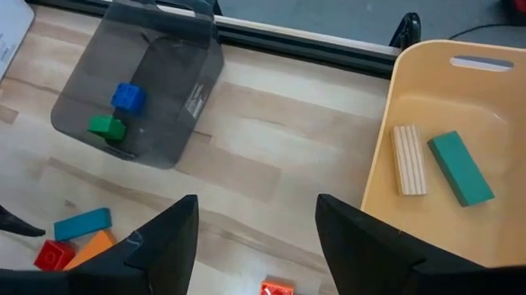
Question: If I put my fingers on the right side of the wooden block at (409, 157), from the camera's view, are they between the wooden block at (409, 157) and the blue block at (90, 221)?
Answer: no

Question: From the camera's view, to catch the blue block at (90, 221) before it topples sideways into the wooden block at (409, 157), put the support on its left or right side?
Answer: right

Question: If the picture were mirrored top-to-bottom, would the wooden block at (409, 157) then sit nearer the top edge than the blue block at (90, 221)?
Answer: no

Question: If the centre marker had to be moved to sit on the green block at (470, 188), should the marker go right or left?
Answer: right

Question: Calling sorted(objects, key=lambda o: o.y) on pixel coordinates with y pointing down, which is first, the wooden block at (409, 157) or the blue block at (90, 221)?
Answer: the wooden block

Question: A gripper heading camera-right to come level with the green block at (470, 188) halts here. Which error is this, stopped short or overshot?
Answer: stopped short

